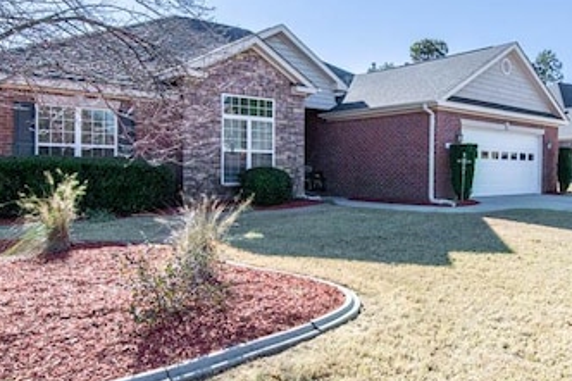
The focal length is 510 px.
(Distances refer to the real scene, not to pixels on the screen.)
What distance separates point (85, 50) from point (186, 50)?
3.34 feet

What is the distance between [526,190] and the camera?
18.0 meters

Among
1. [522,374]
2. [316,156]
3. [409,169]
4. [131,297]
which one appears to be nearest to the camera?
[522,374]

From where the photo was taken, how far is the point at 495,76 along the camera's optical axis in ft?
54.2

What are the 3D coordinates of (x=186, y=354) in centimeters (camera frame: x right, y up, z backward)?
(-72, -123, -404)

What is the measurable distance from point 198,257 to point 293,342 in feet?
3.87

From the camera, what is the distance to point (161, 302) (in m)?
4.50

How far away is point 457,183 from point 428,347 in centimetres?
1145

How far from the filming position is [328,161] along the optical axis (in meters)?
18.0

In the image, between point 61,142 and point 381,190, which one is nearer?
point 61,142

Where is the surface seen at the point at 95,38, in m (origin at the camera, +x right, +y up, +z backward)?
(-1.78, 1.46, -5.08)

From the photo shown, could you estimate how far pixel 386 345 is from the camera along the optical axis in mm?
4146

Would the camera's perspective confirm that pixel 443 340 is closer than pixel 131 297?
Yes

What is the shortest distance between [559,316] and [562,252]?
10.9ft

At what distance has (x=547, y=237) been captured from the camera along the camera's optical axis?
894 centimetres

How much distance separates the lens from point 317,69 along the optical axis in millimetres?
17576

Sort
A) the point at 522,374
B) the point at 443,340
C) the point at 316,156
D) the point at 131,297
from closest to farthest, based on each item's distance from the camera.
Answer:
1. the point at 522,374
2. the point at 443,340
3. the point at 131,297
4. the point at 316,156

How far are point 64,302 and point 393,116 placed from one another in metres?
12.4

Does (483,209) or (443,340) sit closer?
(443,340)

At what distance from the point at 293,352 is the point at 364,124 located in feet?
43.5

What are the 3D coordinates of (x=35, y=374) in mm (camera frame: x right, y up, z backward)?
(-1648, -1227, -3740)

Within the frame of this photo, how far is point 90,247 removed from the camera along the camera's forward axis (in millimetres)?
8013

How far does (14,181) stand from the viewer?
1124cm
